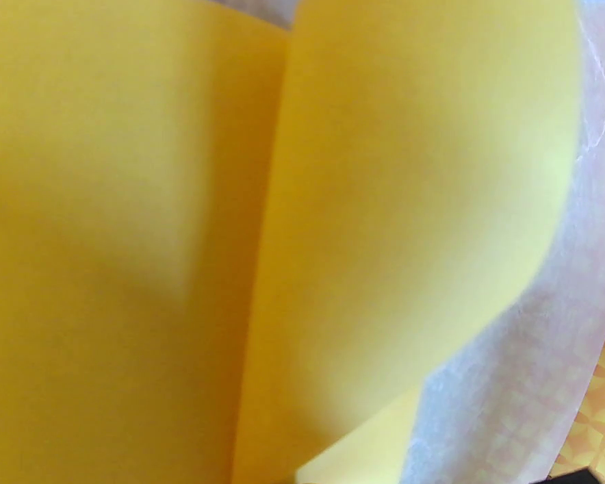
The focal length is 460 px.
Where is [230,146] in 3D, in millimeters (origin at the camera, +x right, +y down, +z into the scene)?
(-9, -13, 59)

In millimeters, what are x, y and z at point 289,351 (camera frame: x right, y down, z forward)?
(-2, 18, 75)

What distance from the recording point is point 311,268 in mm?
72

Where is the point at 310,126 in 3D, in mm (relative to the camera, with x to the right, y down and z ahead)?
(1, -16, 64)

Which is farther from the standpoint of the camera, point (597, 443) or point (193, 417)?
point (597, 443)

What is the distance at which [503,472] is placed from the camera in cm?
24.1

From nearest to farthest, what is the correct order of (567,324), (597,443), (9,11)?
(9,11) < (567,324) < (597,443)

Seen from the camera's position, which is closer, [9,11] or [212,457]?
[9,11]

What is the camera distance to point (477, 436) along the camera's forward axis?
169mm

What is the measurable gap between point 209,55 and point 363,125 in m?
0.025

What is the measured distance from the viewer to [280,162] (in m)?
0.064

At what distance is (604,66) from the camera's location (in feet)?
0.628

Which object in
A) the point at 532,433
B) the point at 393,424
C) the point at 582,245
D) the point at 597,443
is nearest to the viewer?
the point at 393,424

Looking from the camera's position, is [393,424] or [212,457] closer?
[212,457]

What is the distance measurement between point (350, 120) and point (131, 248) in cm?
3.5

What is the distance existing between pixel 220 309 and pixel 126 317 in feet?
0.047

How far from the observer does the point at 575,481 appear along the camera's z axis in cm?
12.8

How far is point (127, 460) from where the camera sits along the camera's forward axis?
0.194 ft

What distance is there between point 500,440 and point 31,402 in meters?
0.221

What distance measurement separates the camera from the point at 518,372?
7.18 inches

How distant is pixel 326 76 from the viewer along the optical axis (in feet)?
0.203

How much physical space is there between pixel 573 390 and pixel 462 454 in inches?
10.82

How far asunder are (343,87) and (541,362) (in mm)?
207
